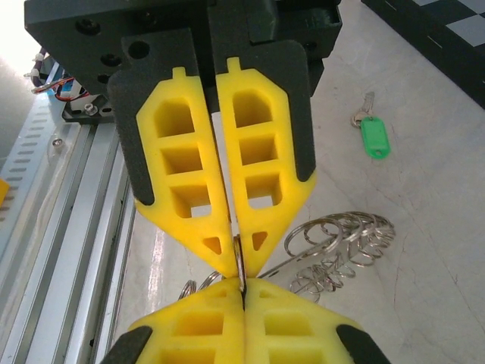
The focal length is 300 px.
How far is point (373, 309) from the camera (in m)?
0.213
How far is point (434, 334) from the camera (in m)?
0.202
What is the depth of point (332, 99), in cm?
31.9
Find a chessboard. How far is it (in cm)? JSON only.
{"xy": [445, 29], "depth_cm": 30.5}
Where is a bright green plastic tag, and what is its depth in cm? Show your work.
Pixel: (374, 134)
Endpoints: (363, 141), (386, 134)
Size in pixels = √((386 − 363)² + (141 − 134)²) = 24 px
Actual size ≈ 2.3 cm
Distance = focal length × actual size / size in pixels = 300 × 2.3 / 24 = 28.8 cm
